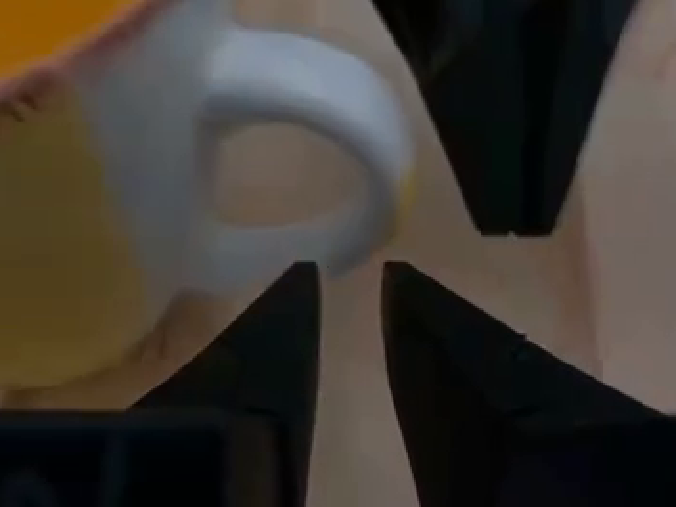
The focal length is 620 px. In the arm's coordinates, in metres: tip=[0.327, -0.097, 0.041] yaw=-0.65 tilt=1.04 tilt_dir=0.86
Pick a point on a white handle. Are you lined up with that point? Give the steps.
White handle: at (265, 85)
Going straight down, the gripper lands at: (322, 402)
Gap right in the picture: about -0.020 m
Gap up in the picture: about 0.019 m
Picture right, in the arm's axes = (cos(yaw), sin(yaw)) = (cos(-0.65), sin(-0.65)) = (0.796, -0.605)
Picture up, in the arm's axes = (-sin(yaw), cos(yaw)) = (0.605, 0.796)
Move = gap right * picture right + gap up * picture up = -0.020 * (0.796, -0.605) + 0.019 * (0.605, 0.796) = (-0.004, 0.027) m
Goal = tip + move = (0.327, -0.097) + (-0.004, 0.027) = (0.323, -0.070) m
Distance to move = sqrt((-0.004)^2 + 0.027^2) = 0.027 m
Lined up (within 0.02 m)? 0.027 >= 0.02, so no
